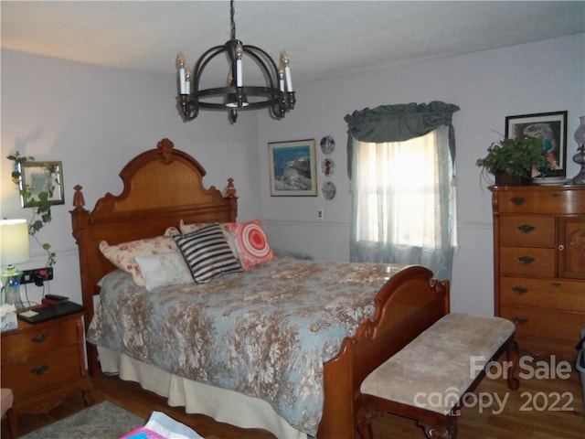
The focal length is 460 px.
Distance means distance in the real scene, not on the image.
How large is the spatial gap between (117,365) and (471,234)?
3.04m

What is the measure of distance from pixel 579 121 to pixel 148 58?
3.30 metres

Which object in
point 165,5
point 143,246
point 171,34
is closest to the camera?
point 165,5

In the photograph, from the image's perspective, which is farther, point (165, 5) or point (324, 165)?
point (324, 165)

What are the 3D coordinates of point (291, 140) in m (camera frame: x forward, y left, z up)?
(4.99, 0.01, 0.85)

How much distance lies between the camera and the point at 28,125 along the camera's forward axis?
329 cm

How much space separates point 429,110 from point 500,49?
2.32 feet

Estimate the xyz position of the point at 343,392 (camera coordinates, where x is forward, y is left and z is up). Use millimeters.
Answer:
(2199, -241, -821)

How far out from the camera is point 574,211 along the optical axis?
319 cm

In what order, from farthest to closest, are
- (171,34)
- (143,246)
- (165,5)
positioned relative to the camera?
(143,246) > (171,34) > (165,5)

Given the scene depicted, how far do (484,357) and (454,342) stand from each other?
0.19 m

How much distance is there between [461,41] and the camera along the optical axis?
3500mm

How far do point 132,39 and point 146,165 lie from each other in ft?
3.71

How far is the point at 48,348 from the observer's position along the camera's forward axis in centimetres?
292

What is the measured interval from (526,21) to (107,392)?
3.83 m

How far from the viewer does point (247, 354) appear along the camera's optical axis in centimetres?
248

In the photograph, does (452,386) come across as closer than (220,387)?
Yes

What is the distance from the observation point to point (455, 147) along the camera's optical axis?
401 cm

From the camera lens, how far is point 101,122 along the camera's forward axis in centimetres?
372

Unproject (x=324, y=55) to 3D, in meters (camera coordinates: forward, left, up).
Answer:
(3.73, -0.26, 1.32)

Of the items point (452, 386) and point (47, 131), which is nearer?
point (452, 386)

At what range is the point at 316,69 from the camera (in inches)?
165

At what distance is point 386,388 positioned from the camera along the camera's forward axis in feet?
7.20
